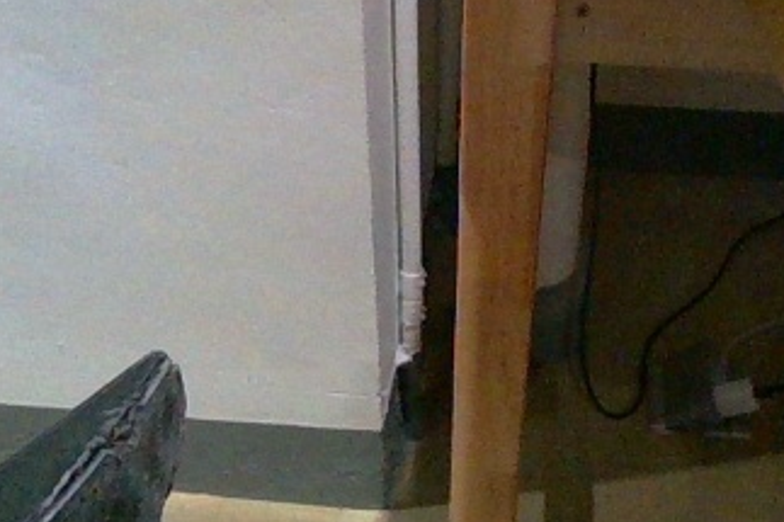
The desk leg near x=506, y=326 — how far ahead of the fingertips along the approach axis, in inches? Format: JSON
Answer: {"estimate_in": 11.6}
